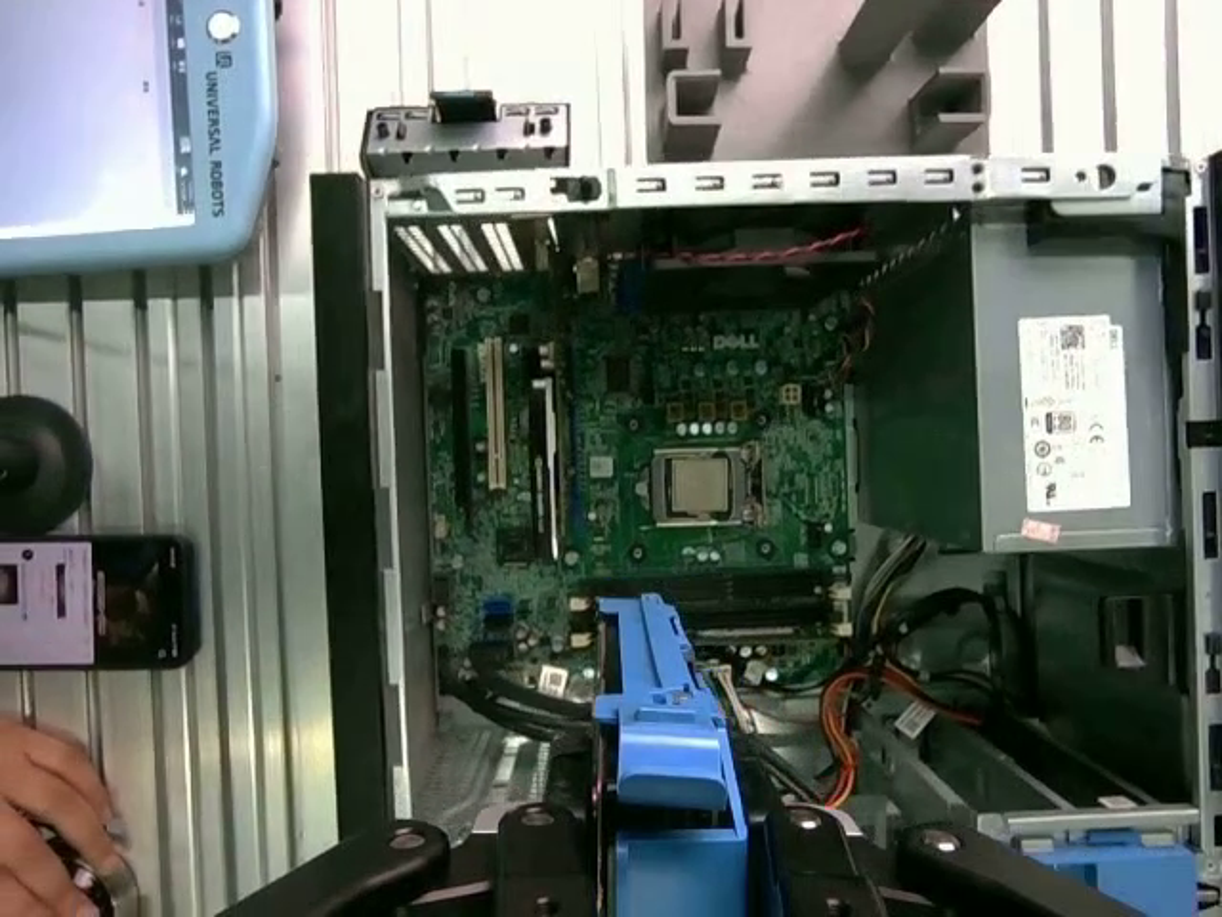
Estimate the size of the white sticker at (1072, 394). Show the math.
Real size ≈ 7.7 cm
Edge pixels: (1069, 318), (1079, 509)
Size in pixels = √((1079 − 1069)² + (509 − 318)²) = 191 px
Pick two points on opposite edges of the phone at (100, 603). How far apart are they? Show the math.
Real size ≈ 7.7 cm
Edge pixels: (100, 537), (100, 667)
Size in pixels = 667 − 537 = 130 px
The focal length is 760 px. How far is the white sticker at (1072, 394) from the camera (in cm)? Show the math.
Distance from the camera = focal length × real size ÷ size in pixels = 760 × 7.7 ÷ 191 = 30.6 cm
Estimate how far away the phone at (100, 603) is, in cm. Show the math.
Distance from the camera = focal length × real size ÷ size in pixels = 760 × 7.7 ÷ 130 = 45.0 cm
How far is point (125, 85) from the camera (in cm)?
41.5
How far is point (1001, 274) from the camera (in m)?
0.30
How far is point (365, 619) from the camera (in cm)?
28.4
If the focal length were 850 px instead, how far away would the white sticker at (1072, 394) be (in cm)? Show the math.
Distance from the camera = focal length × real size ÷ size in pixels = 850 × 7.7 ÷ 191 = 34.3 cm
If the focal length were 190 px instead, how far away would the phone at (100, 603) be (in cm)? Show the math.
Distance from the camera = focal length × real size ÷ size in pixels = 190 × 7.7 ÷ 130 = 11.3 cm
